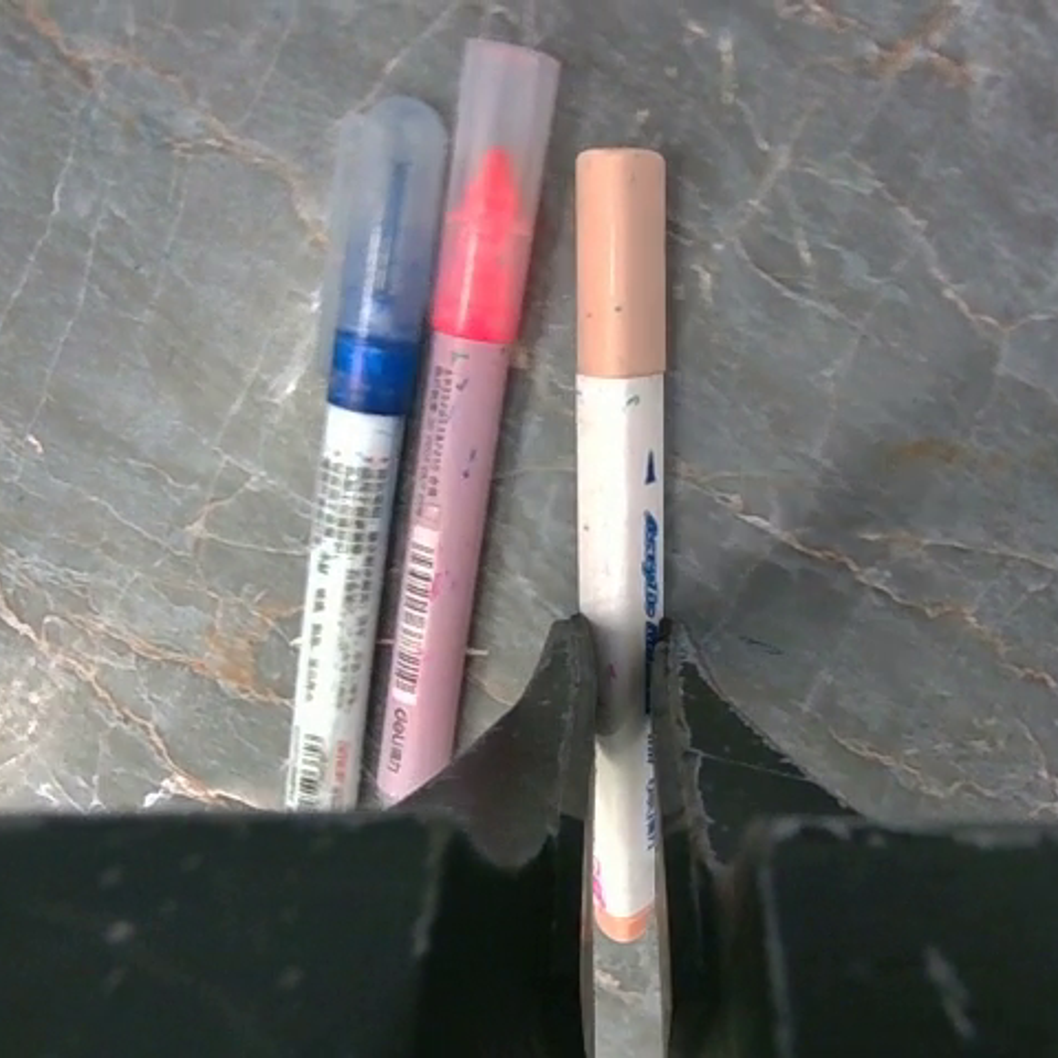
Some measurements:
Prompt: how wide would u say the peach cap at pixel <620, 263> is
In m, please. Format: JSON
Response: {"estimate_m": 0.012}

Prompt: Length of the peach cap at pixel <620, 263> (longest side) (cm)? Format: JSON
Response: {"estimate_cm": 3.0}

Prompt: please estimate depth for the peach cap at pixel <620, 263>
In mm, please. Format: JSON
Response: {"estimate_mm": 131}

